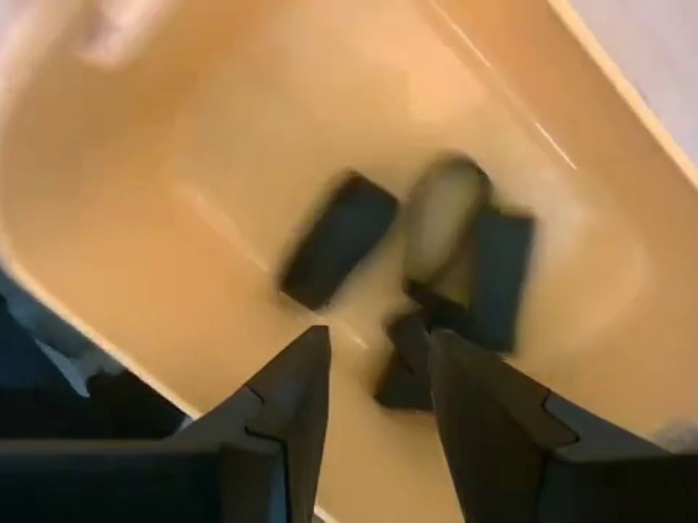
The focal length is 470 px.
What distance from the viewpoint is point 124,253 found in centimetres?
14.5

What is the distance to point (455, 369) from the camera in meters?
0.087

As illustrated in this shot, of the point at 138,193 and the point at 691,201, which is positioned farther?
the point at 138,193

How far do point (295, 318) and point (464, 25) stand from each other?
0.124 meters

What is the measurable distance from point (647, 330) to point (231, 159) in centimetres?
16.9

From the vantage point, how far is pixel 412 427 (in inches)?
7.37

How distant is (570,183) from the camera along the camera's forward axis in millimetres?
178

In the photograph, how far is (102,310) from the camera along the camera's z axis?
125mm

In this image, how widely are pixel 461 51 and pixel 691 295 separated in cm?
11.5

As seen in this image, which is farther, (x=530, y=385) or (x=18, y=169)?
(x=18, y=169)

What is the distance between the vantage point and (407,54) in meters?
0.167

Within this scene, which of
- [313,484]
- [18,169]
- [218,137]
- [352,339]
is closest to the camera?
[313,484]

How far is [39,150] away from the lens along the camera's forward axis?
117 mm

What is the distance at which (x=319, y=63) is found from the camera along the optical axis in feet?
0.555

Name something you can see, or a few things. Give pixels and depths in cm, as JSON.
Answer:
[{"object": "yellow basket", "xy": [163, 189], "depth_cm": 17.5}]

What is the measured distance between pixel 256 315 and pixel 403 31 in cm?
11.5

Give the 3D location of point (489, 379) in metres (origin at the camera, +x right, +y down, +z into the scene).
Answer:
(0.023, 0.019, 0.078)

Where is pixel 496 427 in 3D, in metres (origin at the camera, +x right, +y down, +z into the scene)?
(0.022, 0.025, 0.072)
